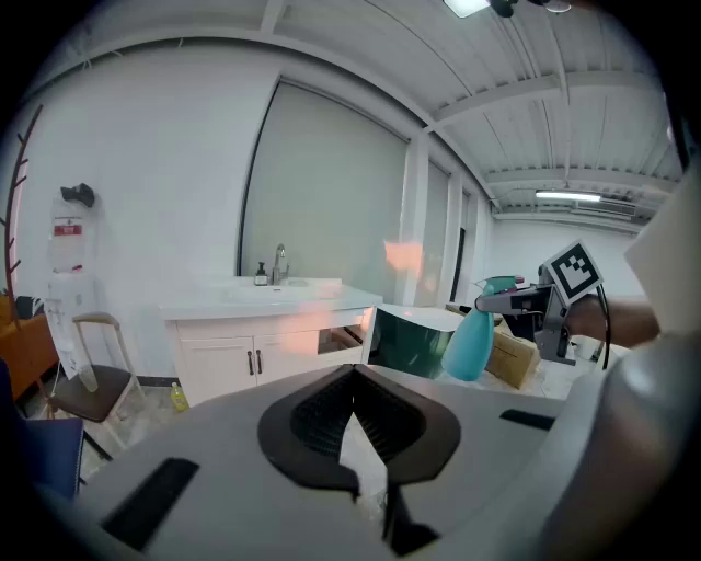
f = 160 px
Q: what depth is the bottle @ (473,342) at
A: About 0.8 feet.
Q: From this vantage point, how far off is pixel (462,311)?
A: About 6.2 feet.
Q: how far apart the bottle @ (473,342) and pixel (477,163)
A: About 11.3 feet.
